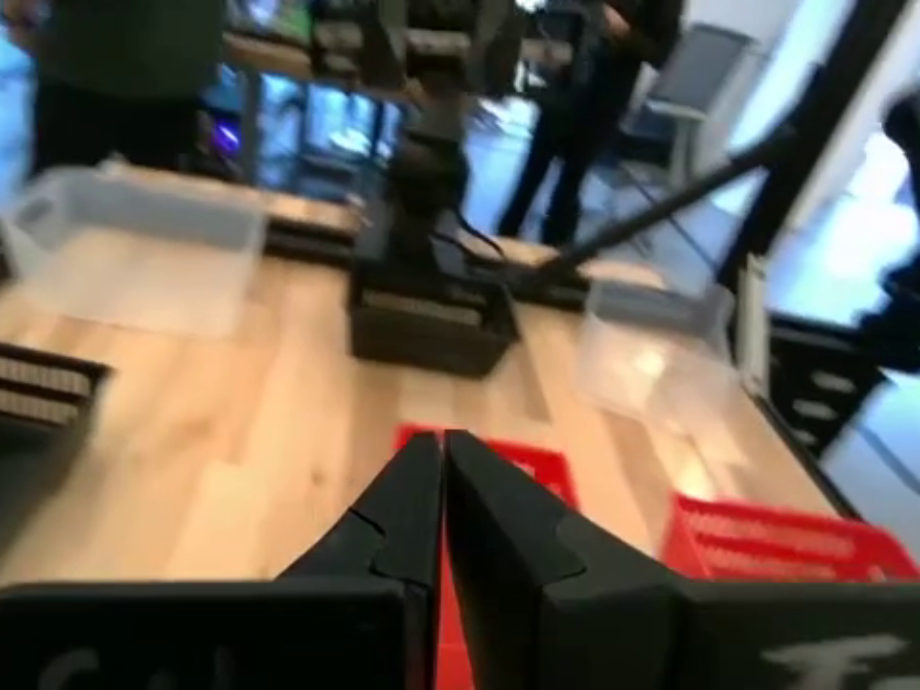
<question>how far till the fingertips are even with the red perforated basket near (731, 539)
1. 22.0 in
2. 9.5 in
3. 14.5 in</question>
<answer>2.</answer>
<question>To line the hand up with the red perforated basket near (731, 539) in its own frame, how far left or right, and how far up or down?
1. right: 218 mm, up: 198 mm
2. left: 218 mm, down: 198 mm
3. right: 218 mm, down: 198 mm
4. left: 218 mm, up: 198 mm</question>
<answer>3.</answer>
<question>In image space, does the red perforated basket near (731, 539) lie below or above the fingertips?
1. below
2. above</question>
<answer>1.</answer>
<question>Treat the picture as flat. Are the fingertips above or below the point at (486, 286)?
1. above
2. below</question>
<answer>2.</answer>
